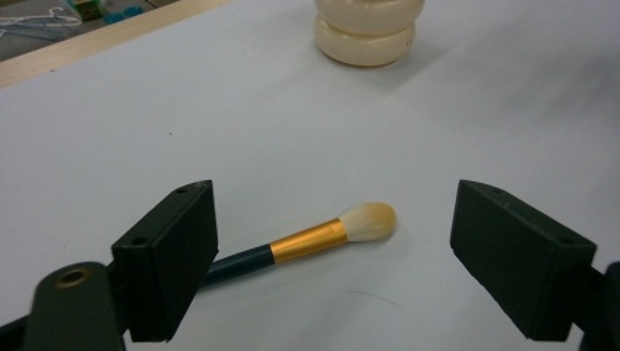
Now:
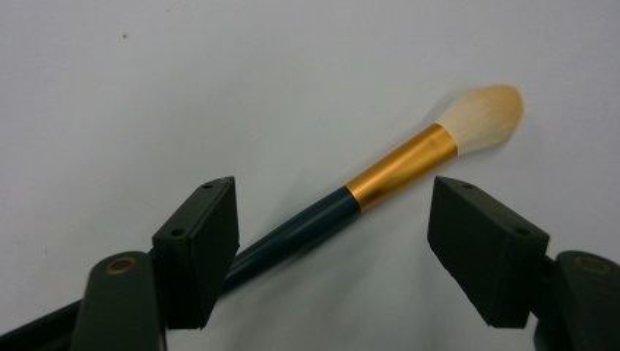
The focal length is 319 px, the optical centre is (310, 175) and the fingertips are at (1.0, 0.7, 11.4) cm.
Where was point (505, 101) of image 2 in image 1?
[378, 211]
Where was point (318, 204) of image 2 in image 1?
[246, 251]
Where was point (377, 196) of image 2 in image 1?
[288, 255]
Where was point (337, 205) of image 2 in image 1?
[259, 254]
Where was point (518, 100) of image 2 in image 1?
[391, 214]
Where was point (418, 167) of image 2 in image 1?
[319, 243]
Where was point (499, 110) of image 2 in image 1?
[374, 215]
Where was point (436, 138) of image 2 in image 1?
[334, 227]
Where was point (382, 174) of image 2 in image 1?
[295, 241]
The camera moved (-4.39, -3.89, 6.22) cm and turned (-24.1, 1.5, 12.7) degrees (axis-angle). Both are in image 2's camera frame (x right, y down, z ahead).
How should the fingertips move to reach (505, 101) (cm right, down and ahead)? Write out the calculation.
Same point in image 1: (378, 211)
Lens distortion: small
Without the rotation = (378, 211) rotated by (24.1, -1.5, -12.7) degrees = (364, 59)
Shift in x = 364 - 505 = -141 px
Pixels from centre = 364 - 310 = 54 px
Depth = (focal length * move right - pixels from centre * move ahead) / shift = (319 * (-4.39) - 54 * 6.22) / (-141) = (-1400.41 - 335.88) / (-141) = -1736.29 / (-141) = 12.3 cm
Right of the camera = (x - centre x) * depth / focal length = (505 - 310) * 12.3 / 319 = 7.5 cm
Down from the camera = (y - centre y) * depth / focal length = (101 - 175) * 12.3 / 319 = -2.9 cm
From the fingertips = (right, down, depth) - fingertips = (7.5, -2.9, 12.3) - (1.0, 0.7, 11.4) = (6.5, -3.6, 0.9) cm
Would the fingertips close on that exact spot? no
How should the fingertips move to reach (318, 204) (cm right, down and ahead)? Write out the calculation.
Same point in image 1: (246, 251)
Lens distortion: small
Without the rotation = (246, 251) rotated by (24.1, -1.5, -12.7) degrees = (242, 129)
Shift in x = 242 - 318 = -76 px
Pixels from centre = 242 - 310 = -68 px
Depth = (focal length * move right - pixels from centre * move ahead) / shift = (319 * (-4.39) - (-68) * 6.22) / (-76) = (-1400.41 - (-422.96)) / (-76) = -977.45 / (-76) = 12.9 cm
Right of the camera = (x - centre x) * depth / focal length = (318 - 310) * 12.9 / 319 = 0.3 cm
Down from the camera = (y - centre y) * depth / focal length = (204 - 175) * 12.9 / 319 = 1.2 cm
From the fingertips = (right, down, depth) - fingertips = (0.3, 1.2, 12.9) - (1.0, 0.7, 11.4) = (-0.7, 0.5, 1.5) cm
Would the fingertips close on that exact spot? maybe
